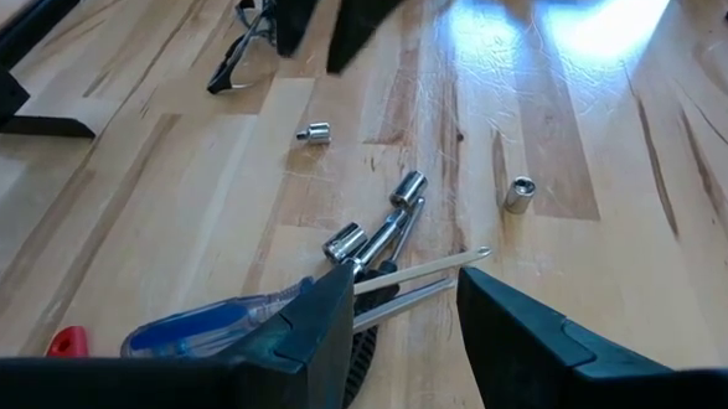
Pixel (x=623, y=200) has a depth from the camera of 0.281 metres.
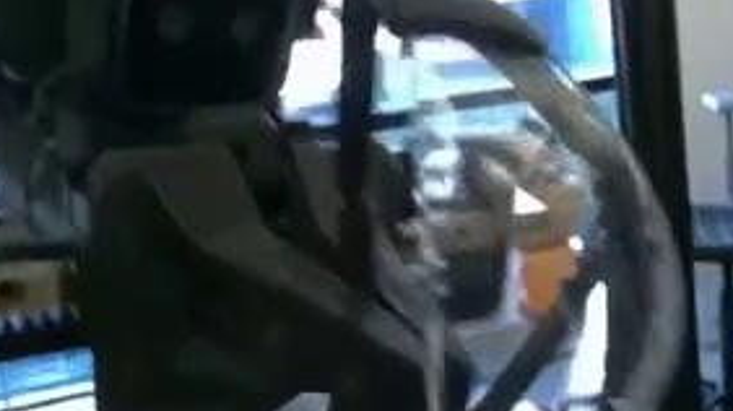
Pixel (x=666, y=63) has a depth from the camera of 0.562 metres.
